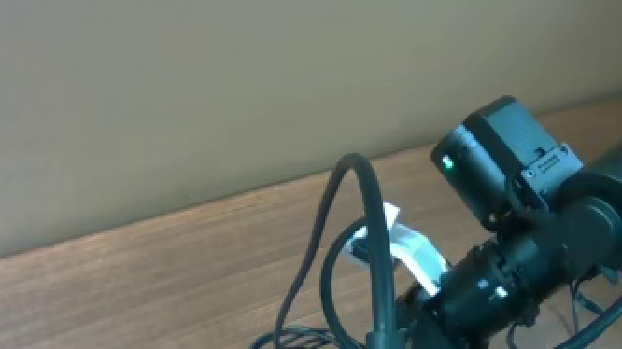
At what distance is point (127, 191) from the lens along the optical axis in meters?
0.620

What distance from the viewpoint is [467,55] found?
0.686 metres

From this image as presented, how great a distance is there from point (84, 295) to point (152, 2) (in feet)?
0.886

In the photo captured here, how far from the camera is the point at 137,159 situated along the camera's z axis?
0.596 metres

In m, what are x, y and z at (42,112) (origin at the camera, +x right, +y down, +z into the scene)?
(-0.211, -0.047, 0.522)

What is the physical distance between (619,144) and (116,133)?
0.419 m

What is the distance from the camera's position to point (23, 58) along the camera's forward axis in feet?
1.590

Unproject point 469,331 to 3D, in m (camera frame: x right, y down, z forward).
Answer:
(0.105, 0.104, 0.385)

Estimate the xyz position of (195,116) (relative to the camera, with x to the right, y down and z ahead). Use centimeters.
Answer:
(-10.4, -5.2, 58.9)

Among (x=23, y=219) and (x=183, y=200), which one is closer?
(x=23, y=219)

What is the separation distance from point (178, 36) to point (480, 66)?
0.359 m

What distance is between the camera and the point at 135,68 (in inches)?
20.74

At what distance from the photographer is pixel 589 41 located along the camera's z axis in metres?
0.765

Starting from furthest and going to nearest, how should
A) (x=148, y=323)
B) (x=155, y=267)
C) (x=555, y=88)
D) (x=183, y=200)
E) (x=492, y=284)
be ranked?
(x=555, y=88) > (x=183, y=200) > (x=155, y=267) > (x=148, y=323) > (x=492, y=284)

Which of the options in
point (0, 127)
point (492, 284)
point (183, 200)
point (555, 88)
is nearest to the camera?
point (492, 284)

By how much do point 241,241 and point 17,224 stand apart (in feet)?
0.661

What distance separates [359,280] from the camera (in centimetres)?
61.2

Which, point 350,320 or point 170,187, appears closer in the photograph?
point 350,320

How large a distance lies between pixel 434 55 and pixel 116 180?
13.77 inches

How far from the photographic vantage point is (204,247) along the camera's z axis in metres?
0.625

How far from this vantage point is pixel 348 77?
633 mm

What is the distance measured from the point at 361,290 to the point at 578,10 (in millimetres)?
429

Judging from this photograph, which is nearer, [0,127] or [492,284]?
[492,284]
